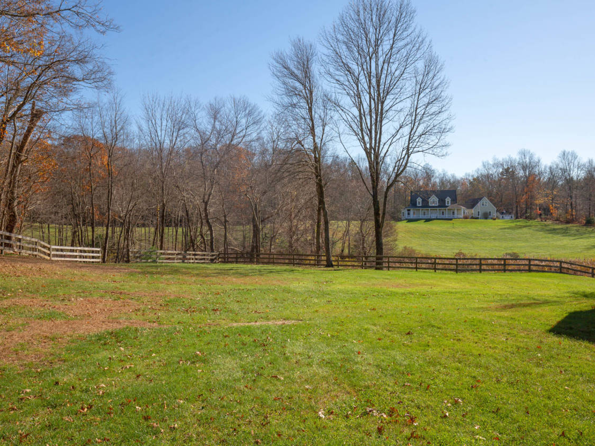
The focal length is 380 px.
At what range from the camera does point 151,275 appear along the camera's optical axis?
19.4 metres

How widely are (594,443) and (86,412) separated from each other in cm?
687

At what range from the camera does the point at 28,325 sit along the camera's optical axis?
9.04 meters

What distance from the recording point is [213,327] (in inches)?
380

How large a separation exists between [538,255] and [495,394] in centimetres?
4497

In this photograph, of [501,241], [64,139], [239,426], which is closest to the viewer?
[239,426]

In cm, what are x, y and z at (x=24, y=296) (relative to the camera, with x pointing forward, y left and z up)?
(1191, 831, -224)

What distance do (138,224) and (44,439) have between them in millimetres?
46096

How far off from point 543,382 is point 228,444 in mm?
5404

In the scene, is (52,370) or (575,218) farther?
(575,218)

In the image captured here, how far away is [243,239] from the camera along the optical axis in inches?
1935

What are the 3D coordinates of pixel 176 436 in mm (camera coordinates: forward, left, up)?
(5000, 1564, -2753)

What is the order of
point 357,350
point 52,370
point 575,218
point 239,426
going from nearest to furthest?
point 239,426
point 52,370
point 357,350
point 575,218

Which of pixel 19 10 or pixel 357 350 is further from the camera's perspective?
pixel 19 10

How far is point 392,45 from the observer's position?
2623 cm

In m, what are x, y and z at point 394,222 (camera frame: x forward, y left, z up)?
(48.89, -12.46, 0.04)

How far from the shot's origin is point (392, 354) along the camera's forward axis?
25.5 feet

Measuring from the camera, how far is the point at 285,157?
85.1 ft

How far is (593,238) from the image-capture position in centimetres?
5575

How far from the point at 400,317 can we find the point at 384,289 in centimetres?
547

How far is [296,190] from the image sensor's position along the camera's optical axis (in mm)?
37078

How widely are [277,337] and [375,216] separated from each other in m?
19.4

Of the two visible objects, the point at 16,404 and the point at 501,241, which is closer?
the point at 16,404
